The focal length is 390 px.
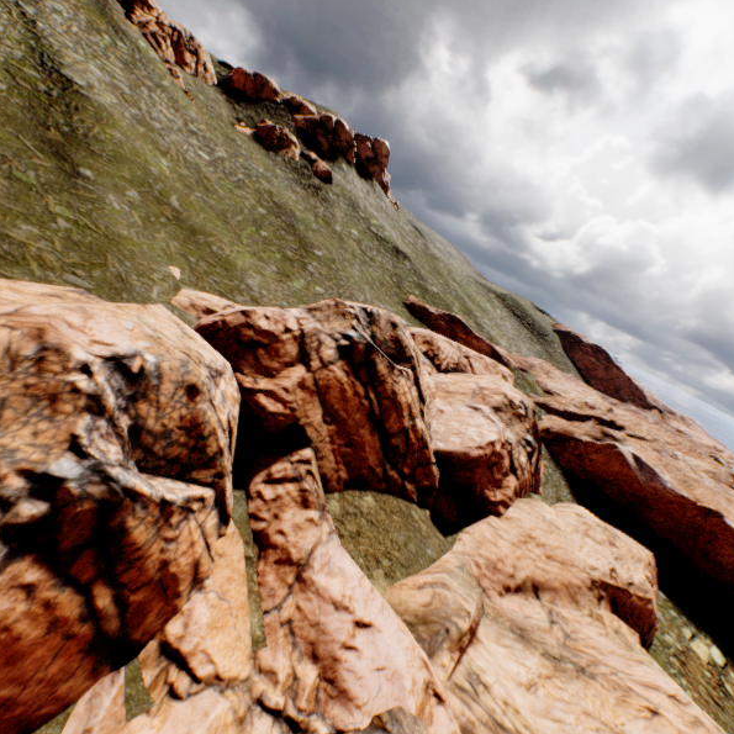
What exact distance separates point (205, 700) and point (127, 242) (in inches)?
935

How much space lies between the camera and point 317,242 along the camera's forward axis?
44.1 meters

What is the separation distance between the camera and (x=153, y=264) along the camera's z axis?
2482cm

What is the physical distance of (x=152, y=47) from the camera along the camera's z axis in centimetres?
4623

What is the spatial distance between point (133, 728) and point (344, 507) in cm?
1163

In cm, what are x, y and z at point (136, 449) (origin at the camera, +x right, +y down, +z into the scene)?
(-719, 258, 1242)

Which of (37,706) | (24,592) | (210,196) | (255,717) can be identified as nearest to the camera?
(24,592)

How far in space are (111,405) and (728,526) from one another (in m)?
52.4

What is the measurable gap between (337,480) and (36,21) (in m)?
42.8

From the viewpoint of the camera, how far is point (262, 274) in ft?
107

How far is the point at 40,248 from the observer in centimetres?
2010

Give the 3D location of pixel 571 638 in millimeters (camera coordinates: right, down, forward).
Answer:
(11124, 14697, 21112)

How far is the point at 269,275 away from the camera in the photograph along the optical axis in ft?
110

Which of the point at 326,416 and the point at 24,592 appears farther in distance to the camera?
the point at 326,416

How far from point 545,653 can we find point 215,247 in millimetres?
33042

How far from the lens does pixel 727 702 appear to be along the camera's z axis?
28.7 metres

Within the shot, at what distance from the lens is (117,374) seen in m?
11.7

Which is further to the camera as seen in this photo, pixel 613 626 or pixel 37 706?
pixel 613 626

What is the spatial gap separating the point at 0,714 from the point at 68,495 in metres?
5.02

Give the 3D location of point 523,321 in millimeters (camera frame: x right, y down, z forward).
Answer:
(31509, -9179, 78718)

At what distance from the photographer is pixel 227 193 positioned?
3916 cm

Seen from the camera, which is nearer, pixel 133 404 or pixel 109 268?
pixel 133 404

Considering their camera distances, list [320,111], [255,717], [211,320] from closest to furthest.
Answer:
[255,717] < [211,320] < [320,111]
